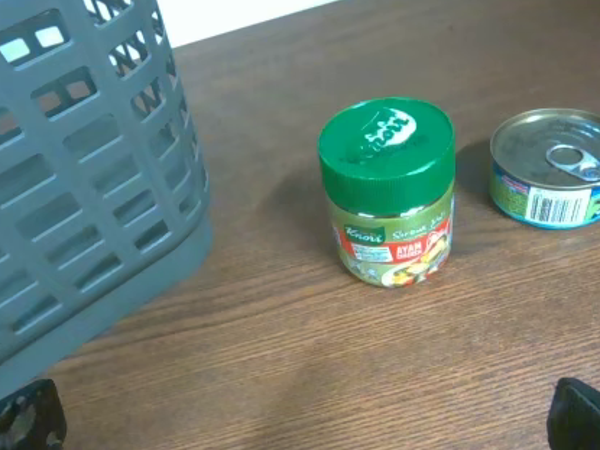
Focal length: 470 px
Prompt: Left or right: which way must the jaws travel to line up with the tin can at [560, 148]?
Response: I'd say right.

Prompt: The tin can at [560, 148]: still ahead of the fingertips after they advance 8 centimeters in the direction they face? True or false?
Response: True.

